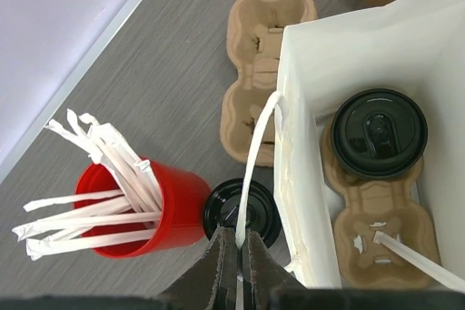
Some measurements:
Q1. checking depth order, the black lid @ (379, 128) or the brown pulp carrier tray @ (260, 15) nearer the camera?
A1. black lid

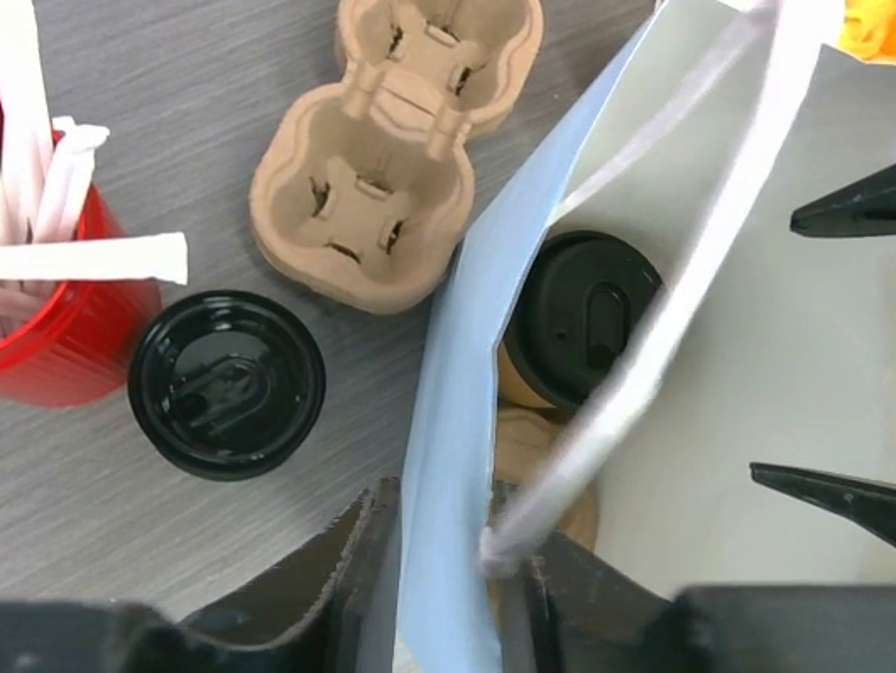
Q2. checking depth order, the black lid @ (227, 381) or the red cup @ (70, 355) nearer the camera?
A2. red cup

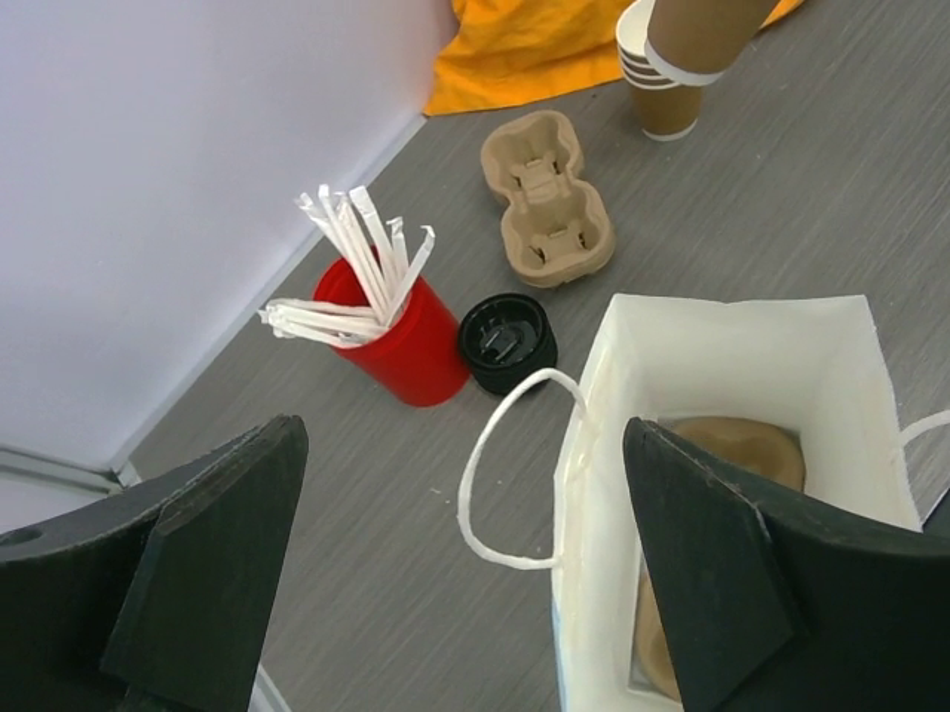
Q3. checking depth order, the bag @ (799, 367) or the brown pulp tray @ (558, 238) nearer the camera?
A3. bag

